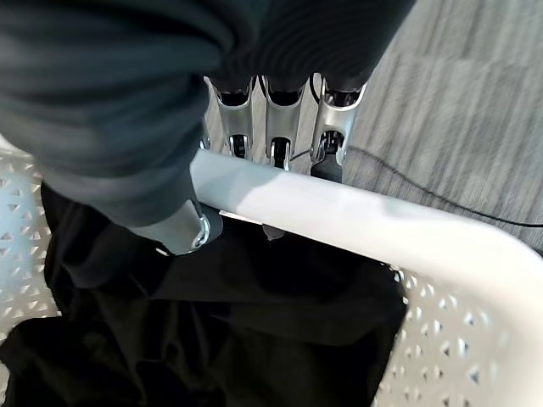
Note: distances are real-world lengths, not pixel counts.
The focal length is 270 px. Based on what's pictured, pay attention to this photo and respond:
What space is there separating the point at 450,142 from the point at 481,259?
25.12 inches

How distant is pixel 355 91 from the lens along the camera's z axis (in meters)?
0.092

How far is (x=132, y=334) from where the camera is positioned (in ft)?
0.577

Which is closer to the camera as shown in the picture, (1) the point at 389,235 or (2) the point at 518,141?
(1) the point at 389,235

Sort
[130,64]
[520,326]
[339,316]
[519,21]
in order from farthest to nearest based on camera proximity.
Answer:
[519,21]
[339,316]
[520,326]
[130,64]

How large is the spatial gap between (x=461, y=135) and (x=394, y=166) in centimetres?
13.7

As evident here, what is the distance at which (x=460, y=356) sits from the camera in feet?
0.294

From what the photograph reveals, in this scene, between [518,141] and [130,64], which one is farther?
[518,141]

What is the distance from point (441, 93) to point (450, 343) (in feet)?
2.166

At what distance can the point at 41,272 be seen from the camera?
172mm

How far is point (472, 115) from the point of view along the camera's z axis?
559 mm

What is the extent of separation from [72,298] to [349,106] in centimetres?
19.9

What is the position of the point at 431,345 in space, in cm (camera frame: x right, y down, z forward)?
(6.9, 5.2, 10.6)

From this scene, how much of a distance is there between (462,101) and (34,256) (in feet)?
2.439

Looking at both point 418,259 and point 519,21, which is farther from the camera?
point 519,21

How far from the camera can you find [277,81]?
0.081 metres

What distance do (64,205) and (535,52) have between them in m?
0.808

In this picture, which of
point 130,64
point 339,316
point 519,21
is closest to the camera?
point 130,64

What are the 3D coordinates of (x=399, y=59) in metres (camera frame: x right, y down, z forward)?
(0.322, -0.352, 0.611)

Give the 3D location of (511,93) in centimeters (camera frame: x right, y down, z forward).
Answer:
(50.7, -24.2, 53.0)

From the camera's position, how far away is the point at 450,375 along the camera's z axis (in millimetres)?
92

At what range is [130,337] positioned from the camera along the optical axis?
175 millimetres

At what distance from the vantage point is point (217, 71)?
0.062 metres
